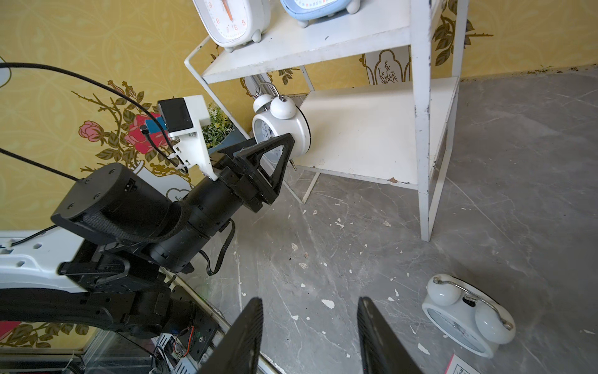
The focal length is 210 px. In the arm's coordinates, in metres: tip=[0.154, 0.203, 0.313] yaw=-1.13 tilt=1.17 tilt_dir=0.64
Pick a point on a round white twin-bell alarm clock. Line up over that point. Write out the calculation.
Round white twin-bell alarm clock: pixel (470, 317)
Where the gripper would land: (392, 348)
Offset right in the picture ≈ 0.100 m
Offset up in the picture ≈ 0.022 m
Picture right, in the arm's axes = (cos(yaw), sin(yaw)) = (cos(-1.13), sin(-1.13)) = (0.427, -0.904)
Picture up, in the arm's axes = (-sin(yaw), cos(yaw)) = (0.904, 0.427)
Move = offset right × picture right + offset up × picture up = 0.100 × (0.427, -0.904) + 0.022 × (0.904, 0.427) = (0.063, -0.081) m
New position = tip + move = (0.154, 0.203) + (0.063, -0.081) = (0.217, 0.122) m
Length of the move = √(0.063² + (-0.081)²) = 0.103 m
Lined up to begin with (within 0.02 m)? 0.103 ≥ 0.02, so no
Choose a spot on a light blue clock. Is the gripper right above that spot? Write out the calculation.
Light blue clock: pixel (300, 13)
Where the gripper would land: (392, 348)
Offset right in the picture ≈ 0.011 m (measured in the arm's xy plane; from this camera angle, the point appears left of the landing spot)
Offset up in the picture ≈ 0.232 m
Picture right, in the arm's axes = (cos(yaw), sin(yaw)) = (cos(-1.13), sin(-1.13)) = (0.427, -0.904)
Picture up, in the arm's axes = (-sin(yaw), cos(yaw)) = (0.904, 0.427)
Move = offset right × picture right + offset up × picture up = 0.011 × (0.427, -0.904) + 0.232 × (0.904, 0.427) = (0.214, 0.089) m
New position = tip + move = (0.154, 0.203) + (0.214, 0.089) = (0.368, 0.292) m
Length of the move = √(0.214² + 0.089²) = 0.232 m
Lined up (within 0.02 m)? 0.232 ≥ 0.02, so no
